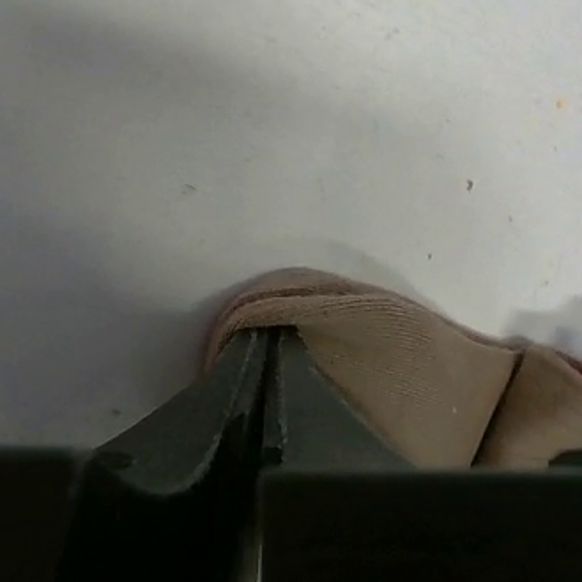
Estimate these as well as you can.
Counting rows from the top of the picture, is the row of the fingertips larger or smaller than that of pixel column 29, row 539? The row number is smaller for the fingertips.
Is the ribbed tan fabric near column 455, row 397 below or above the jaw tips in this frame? In the frame, the ribbed tan fabric near column 455, row 397 is below the jaw tips.
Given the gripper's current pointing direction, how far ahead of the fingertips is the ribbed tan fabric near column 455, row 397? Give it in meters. The ribbed tan fabric near column 455, row 397 is 0.015 meters ahead.
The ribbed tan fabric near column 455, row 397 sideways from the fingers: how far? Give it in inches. Approximately 2.0 inches to the right.
